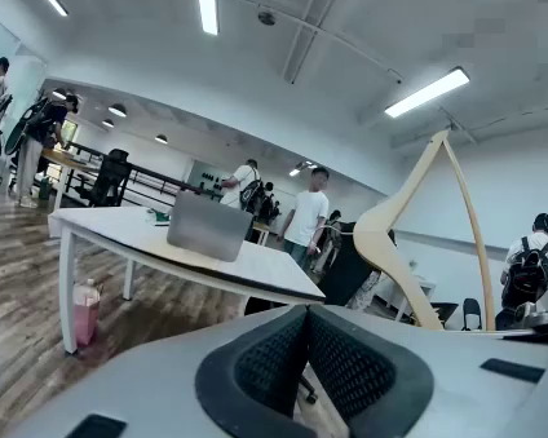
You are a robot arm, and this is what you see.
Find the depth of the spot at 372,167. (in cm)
398.7 cm
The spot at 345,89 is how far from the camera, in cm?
326.7 cm
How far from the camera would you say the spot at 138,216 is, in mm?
1215 mm
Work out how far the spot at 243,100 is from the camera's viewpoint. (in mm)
3503 mm
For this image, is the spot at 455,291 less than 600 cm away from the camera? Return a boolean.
true
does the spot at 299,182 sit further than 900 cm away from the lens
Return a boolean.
false
